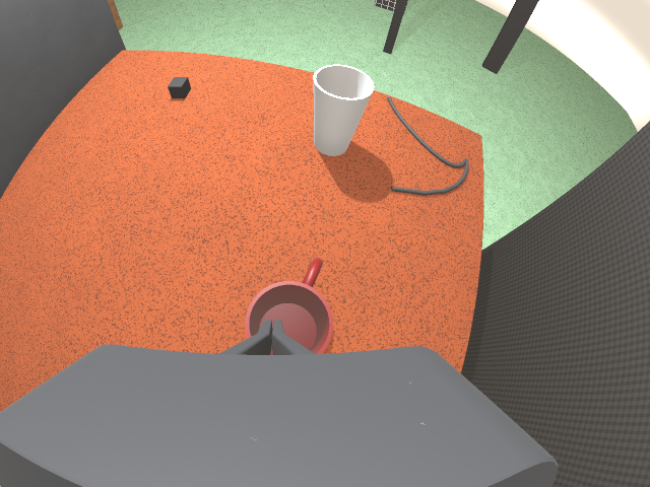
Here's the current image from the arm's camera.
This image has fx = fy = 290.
Q1. does the gripper's pointing line pass within 2cm of the mug at pixel (294,311)
A1. No

Q2. lateral offset of the cup at pixel (338,111) from the gripper fingers? In centimetres, please.
A2. 6.2cm to the right.

Q3. Camera view: the cube at pixel (179,87) left or right of the gripper?
A3. left

Q4. Tell me which way, left or right, the TCP should go for point (174,325).
A4. Hmm, left.

Q5. Is point (337,292) on the gripper's right or left side?
A5. Right!

Q6. Point (264,151) left of the gripper?
A6. Yes

Q7. gripper cam: up or down to line up with the cup at pixel (338,111)?
A7. The gripper should go up.

Q8. Quick one: in the hand's frame, is the cube at pixel (179,87) up or down from the tool line, and how far? In centimetres, please.
A8. Just 28.4cm up.

